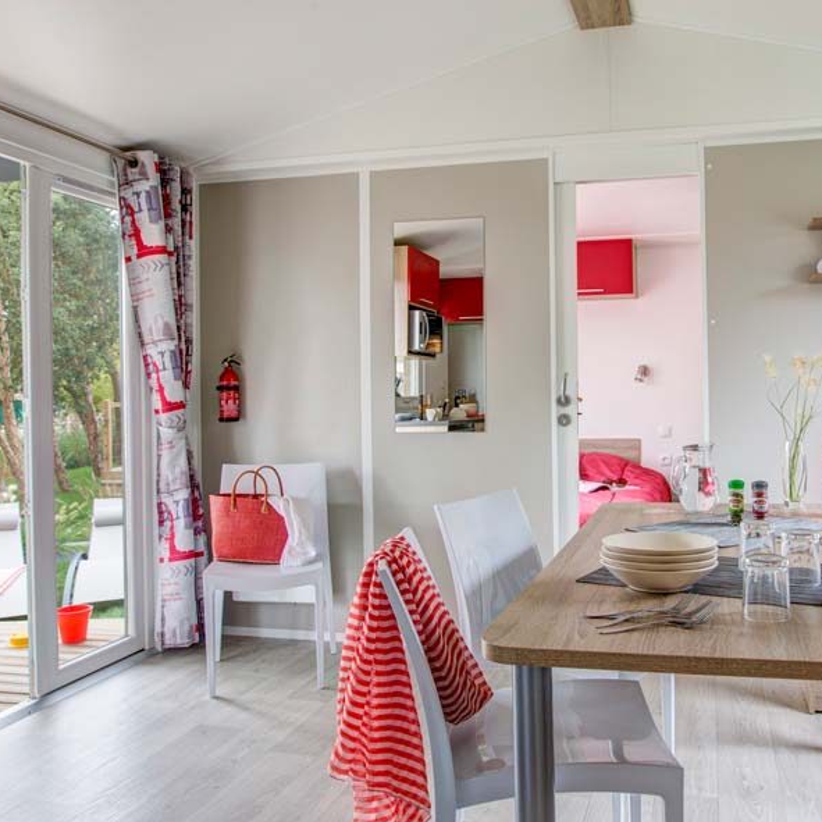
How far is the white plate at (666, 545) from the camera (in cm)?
162.5
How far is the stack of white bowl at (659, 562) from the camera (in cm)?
149.0
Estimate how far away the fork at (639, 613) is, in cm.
135.4
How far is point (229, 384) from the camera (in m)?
3.885
